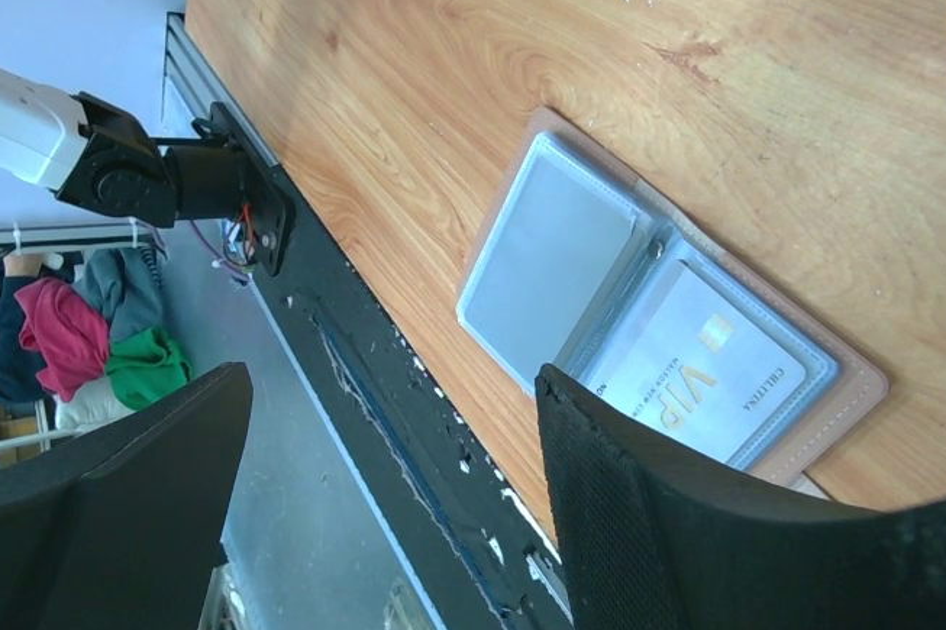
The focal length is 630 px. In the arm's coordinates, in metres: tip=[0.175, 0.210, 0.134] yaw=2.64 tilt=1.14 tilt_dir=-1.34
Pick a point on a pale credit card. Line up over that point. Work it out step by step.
Pale credit card: at (691, 370)
Spot straight below the gripper: (664, 328)
Gap right in the image ~ 0.010 m
Gap up in the image ~ -0.013 m
Image right, in the arm's axes = (cos(yaw), sin(yaw)) = (cos(2.64), sin(2.64)) = (-0.877, 0.481)
Image up, in the arm's axes = (-sin(yaw), cos(yaw)) = (-0.481, -0.877)
Move = gap right * image right + gap up * image up = 0.010 * (-0.877, 0.481) + (-0.013) * (-0.481, -0.877) = (-0.003, 0.016) m
Target = tip + move = (0.175, 0.210) + (-0.003, 0.016) = (0.172, 0.226) m
Length of the move = sqrt((-0.003)**2 + 0.016**2) = 0.016 m
Lined up before moving (within 0.02 m)? 0.016 < 0.02, so yes
